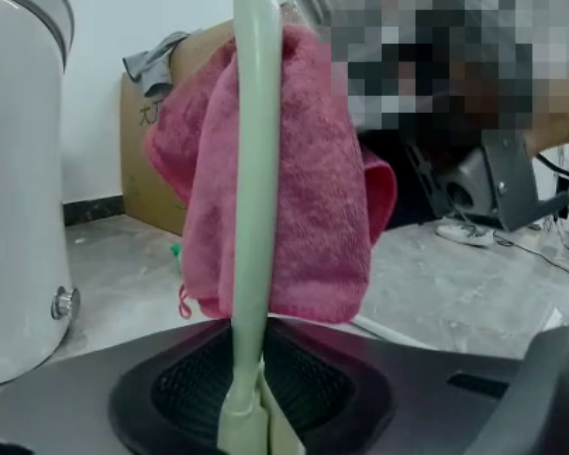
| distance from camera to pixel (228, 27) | 16 inches |
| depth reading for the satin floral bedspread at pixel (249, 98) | not found |
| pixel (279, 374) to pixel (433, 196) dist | 5 inches |
